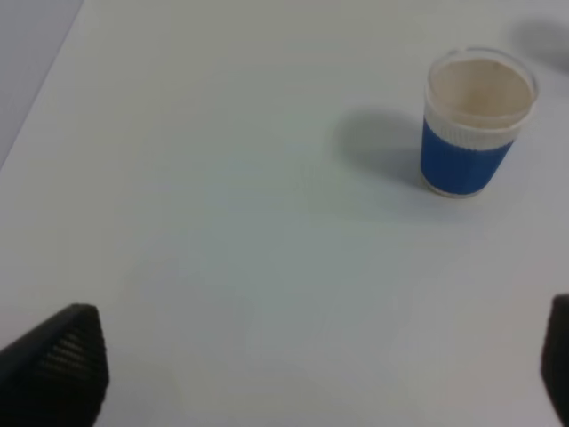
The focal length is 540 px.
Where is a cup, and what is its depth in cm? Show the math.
Pixel: (481, 92)
Opposite edges: (461, 197), (489, 49)
Apparent size = √((489 − 461)² + (197 − 49)²) = 151 px
Physical size ≈ 11.2 cm
Distance = focal length × physical size ÷ apparent size = 540 × 11.2 ÷ 151 = 40.1 cm
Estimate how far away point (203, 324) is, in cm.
37.1
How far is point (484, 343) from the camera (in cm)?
35.2
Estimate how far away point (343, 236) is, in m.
0.41
